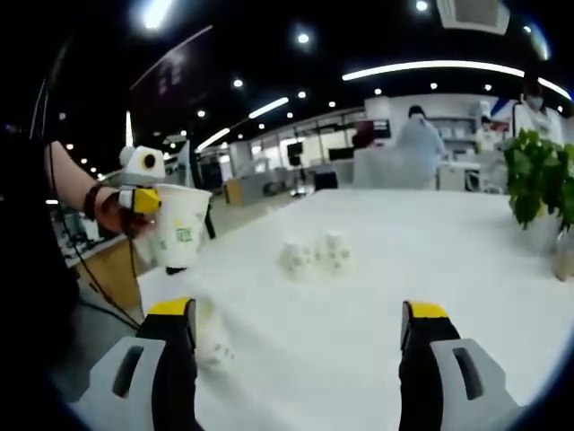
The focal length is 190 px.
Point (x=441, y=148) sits 172.3 centimetres from the camera.
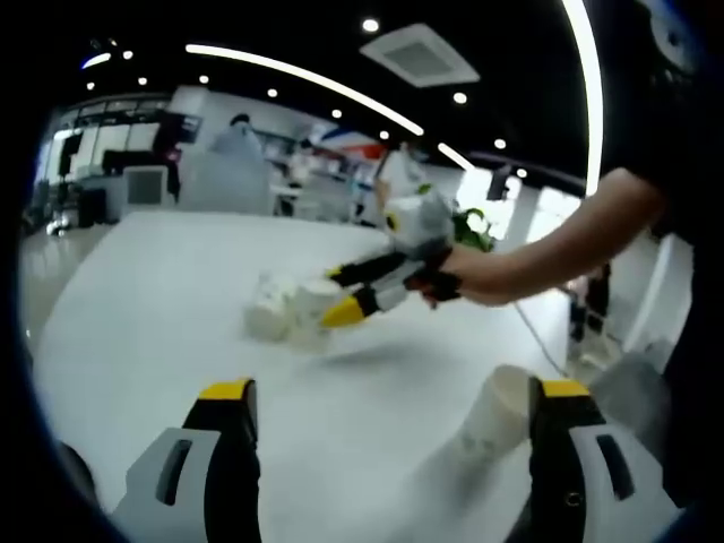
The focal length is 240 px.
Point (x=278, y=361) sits 25.0 centimetres from the camera.
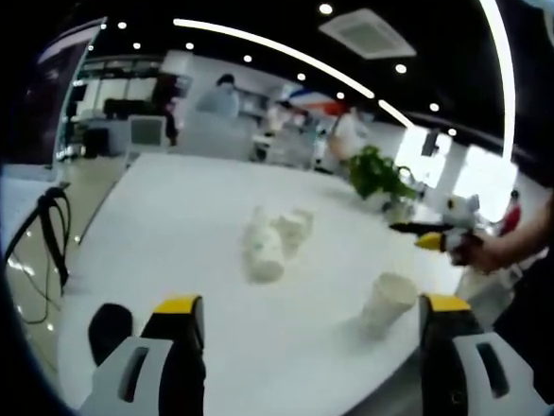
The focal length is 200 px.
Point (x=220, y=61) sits 395.4 centimetres from the camera.
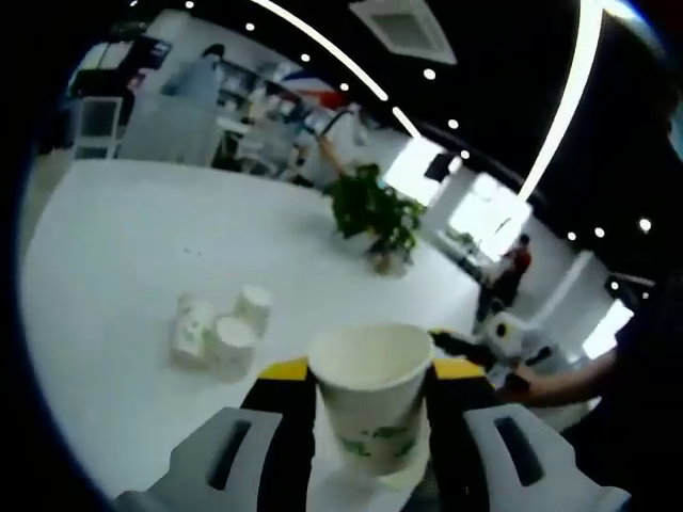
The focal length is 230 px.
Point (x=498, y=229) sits 433.9 centimetres from the camera.
